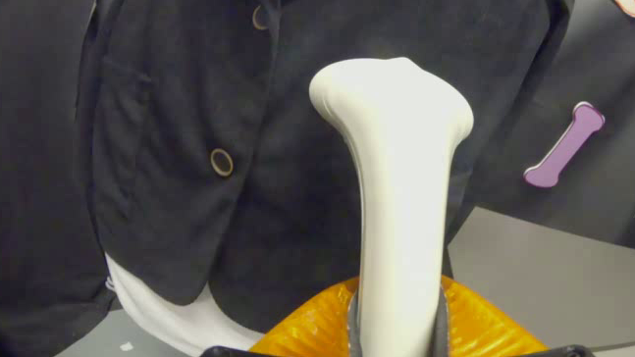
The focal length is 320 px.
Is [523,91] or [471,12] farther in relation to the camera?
[523,91]

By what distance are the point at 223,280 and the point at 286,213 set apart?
0.106m

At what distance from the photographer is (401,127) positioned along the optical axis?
0.119 m

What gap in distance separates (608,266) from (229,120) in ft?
1.937

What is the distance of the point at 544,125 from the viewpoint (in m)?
0.629

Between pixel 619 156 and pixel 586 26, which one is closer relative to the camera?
pixel 586 26

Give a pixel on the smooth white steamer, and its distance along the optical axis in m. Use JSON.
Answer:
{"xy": [395, 187], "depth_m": 0.116}

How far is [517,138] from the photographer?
0.658 m

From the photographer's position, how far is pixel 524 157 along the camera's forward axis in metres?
0.680

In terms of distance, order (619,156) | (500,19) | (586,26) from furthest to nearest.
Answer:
1. (619,156)
2. (586,26)
3. (500,19)

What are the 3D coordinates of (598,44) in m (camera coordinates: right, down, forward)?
(0.668, -0.386, 0.499)

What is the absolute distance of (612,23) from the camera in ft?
1.495

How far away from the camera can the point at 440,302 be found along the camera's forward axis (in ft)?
0.360

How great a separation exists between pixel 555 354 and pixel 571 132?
84.1cm

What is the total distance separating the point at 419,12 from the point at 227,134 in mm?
173

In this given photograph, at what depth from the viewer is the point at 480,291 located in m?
0.265

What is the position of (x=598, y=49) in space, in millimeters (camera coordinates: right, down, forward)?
(671, -372, 505)

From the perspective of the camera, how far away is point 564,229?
0.749 meters
